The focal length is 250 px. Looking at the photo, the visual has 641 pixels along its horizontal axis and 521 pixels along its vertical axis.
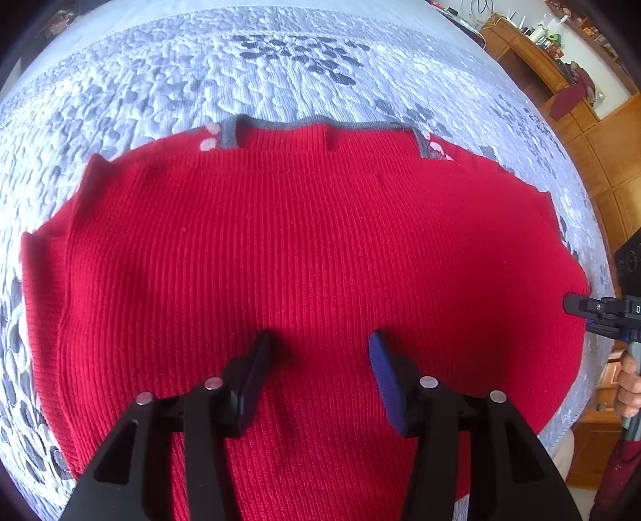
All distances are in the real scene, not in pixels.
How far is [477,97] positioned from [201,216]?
42.7cm

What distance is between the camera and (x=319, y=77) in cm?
19.6

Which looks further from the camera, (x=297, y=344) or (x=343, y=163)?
(x=343, y=163)

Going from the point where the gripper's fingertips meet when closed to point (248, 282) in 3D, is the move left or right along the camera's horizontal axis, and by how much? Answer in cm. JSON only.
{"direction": "left", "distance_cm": 3.4}

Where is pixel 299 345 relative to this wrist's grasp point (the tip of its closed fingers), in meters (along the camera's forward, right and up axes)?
(-0.016, -0.009, 0.000)

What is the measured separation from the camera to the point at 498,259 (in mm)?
165

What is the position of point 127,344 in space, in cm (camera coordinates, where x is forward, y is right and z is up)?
(8.5, -9.0, -3.3)

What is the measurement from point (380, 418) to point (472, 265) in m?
0.12

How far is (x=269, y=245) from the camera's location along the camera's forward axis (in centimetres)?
12.0

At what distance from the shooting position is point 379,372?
9.9 centimetres

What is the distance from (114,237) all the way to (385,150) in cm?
19.5

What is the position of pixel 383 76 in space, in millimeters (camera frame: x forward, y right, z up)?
(222, 78, 240)

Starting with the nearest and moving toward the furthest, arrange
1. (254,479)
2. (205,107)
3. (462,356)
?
1. (254,479)
2. (462,356)
3. (205,107)

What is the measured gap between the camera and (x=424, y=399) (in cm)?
7.1

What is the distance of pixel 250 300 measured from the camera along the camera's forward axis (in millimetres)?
112

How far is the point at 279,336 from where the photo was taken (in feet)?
0.37

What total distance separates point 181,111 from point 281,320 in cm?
19.2

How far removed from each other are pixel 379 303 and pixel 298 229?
0.189 feet

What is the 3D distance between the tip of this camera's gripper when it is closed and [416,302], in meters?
0.06

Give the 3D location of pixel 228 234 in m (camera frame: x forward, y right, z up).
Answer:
(0.116, -0.046, 0.019)

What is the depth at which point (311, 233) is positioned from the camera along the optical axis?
12.8 centimetres

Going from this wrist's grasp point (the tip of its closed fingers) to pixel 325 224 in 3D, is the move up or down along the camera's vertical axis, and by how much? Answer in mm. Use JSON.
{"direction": "up", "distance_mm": 61}

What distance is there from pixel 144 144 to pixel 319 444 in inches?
8.60

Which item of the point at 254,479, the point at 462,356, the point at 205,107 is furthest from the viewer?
the point at 205,107

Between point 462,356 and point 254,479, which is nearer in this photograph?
point 254,479

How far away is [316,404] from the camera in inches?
4.23
